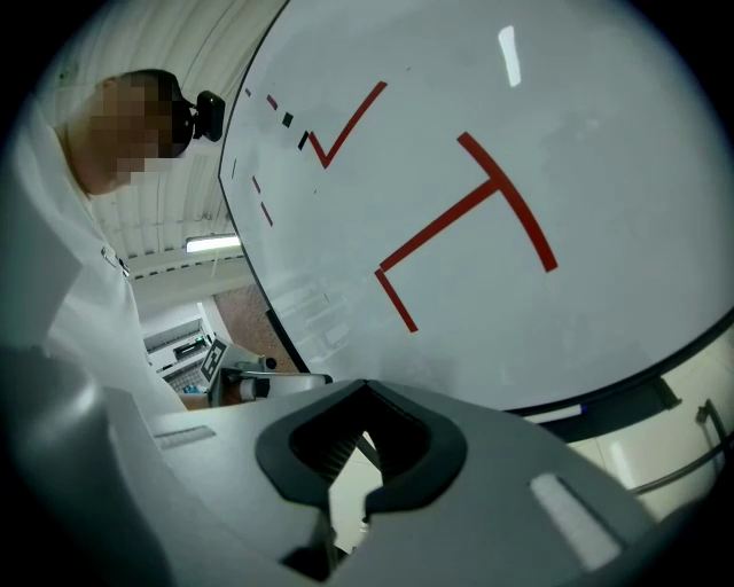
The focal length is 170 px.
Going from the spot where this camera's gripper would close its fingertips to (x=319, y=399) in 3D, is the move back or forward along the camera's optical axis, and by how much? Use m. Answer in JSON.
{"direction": "back", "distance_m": 0.029}

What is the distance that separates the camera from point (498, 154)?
8.8 cm

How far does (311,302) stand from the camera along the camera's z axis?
0.300 metres

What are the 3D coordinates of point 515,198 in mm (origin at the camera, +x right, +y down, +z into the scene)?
(107, -68, 94)

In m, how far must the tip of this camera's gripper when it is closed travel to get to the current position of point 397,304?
0.101

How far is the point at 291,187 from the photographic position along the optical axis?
9.11 inches

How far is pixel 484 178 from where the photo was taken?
102 mm

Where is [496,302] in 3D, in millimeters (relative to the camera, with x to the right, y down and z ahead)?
(108, 8, 128)

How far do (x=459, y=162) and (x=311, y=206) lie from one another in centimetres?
18.8

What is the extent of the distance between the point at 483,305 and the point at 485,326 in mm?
21

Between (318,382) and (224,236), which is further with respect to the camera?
(224,236)

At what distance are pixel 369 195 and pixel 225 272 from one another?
11.394 ft

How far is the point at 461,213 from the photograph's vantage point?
122 millimetres

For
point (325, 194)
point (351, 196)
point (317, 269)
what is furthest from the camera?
point (317, 269)

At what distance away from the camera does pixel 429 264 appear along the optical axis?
153 mm

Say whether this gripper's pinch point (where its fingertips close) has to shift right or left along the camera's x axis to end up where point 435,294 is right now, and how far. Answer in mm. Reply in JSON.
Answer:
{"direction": "right", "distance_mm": 71}

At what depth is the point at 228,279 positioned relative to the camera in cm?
256.8

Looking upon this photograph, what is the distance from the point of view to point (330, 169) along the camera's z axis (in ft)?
0.589

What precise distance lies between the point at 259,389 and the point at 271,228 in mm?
288

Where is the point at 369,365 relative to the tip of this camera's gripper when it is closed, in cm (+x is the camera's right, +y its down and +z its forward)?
(1.0, 6.1, 15.4)

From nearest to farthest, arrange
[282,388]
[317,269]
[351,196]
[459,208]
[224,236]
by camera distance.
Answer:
[459,208]
[282,388]
[351,196]
[317,269]
[224,236]

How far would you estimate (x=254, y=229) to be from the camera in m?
0.363

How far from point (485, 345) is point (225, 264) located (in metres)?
3.648

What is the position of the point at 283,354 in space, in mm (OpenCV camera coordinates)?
(-2152, 1590, 4039)

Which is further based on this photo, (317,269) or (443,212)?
(317,269)

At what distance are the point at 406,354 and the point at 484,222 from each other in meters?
0.167

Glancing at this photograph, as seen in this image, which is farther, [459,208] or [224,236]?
[224,236]
